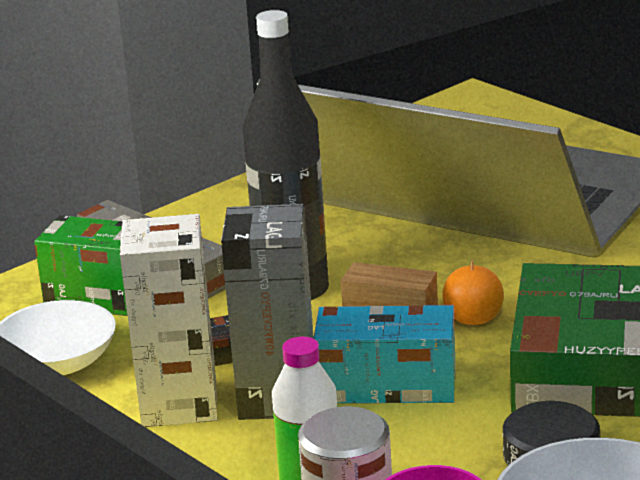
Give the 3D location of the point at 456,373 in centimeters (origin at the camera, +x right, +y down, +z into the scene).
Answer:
(13.0, 12.8, 179.9)

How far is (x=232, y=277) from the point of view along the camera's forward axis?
1680 millimetres

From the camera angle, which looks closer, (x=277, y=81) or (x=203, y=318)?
(x=203, y=318)

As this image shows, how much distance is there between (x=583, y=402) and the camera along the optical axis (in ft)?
5.621

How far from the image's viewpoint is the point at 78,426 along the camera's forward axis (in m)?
1.103

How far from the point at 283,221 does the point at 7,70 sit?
1.423 metres

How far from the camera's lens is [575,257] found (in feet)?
6.541

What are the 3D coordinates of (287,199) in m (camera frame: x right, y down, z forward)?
(-0.033, -0.041, 1.886)

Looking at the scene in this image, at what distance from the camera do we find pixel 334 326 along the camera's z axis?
175.3 cm

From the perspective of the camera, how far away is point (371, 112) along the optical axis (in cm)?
193.1

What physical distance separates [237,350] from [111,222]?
307 millimetres

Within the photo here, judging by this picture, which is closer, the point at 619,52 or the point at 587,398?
the point at 587,398

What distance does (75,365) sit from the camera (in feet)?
5.941

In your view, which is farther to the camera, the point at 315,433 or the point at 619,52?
the point at 619,52

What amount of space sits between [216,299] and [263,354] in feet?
0.836

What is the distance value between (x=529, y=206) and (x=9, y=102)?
1312 millimetres

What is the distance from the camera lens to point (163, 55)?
2.773 metres
